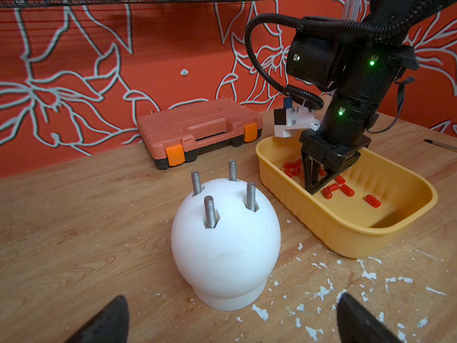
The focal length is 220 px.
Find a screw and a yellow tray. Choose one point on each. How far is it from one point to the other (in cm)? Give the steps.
Screw: at (208, 202), depth ≈ 17.5 cm
Yellow tray: at (358, 228), depth ≈ 23.3 cm
Difference in the image plane ≈ 15.9 cm
Depth difference = 23.3 − 17.5 = 5.8 cm
Total distance = √(difference in the image plane² + depth difference²) = √(15.9² + 5.8²) = 16.9 cm
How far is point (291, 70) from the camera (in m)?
0.274
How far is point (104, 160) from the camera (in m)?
0.493
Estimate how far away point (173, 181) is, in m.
0.422
